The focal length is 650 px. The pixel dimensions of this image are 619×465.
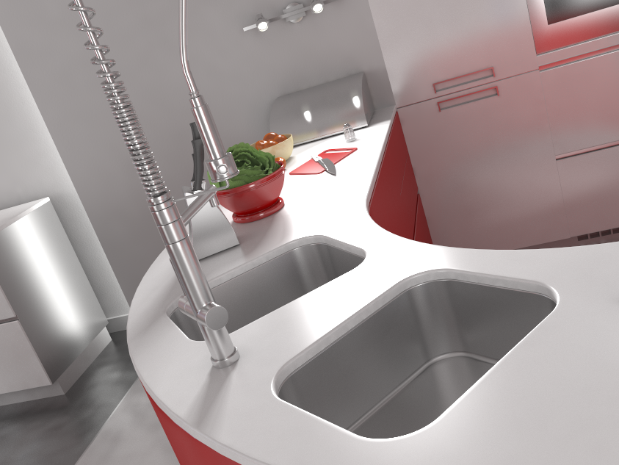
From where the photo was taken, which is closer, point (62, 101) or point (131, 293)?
point (62, 101)

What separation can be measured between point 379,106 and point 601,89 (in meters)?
0.91

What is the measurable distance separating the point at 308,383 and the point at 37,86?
259cm

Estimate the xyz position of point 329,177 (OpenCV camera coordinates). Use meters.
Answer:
(0.06, -0.17, 2.05)

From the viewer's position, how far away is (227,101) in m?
2.97

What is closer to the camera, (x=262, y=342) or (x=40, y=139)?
(x=262, y=342)

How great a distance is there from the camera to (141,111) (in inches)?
121

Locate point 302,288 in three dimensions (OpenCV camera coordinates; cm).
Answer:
(-2, 14, 162)

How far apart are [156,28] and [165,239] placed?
213 cm

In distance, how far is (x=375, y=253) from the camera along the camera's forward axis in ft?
4.44

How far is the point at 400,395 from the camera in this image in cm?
118

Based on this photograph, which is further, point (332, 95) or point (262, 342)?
point (332, 95)

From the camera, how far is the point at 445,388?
116cm

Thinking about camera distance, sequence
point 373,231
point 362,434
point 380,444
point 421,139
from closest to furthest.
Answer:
point 380,444, point 362,434, point 373,231, point 421,139

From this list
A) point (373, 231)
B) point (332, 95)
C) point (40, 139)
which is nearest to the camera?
point (373, 231)

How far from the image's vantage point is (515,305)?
43.0 inches

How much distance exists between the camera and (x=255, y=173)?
183 centimetres

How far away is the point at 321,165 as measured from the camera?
7.15ft

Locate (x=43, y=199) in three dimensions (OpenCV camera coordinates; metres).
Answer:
(-1.40, -0.17, 3.46)

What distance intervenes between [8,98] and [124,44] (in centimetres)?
86

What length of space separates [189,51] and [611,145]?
1866mm

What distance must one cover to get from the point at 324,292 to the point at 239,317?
37 centimetres

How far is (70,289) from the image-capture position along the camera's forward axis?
137 inches
